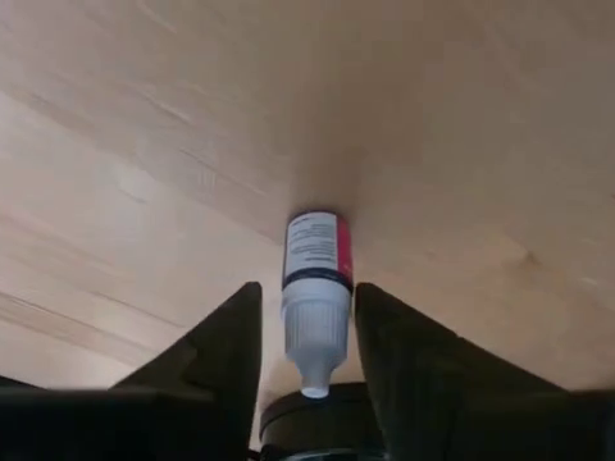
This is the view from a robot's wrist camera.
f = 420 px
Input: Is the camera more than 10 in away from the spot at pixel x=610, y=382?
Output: no
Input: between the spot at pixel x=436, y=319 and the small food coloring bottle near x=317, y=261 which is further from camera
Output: the small food coloring bottle near x=317, y=261
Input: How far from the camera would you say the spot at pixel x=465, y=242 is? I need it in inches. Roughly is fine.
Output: 5 in
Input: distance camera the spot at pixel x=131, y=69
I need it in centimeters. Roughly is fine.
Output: 9 cm
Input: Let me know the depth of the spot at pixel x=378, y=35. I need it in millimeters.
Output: 81 mm
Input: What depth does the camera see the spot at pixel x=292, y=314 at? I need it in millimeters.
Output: 99 mm
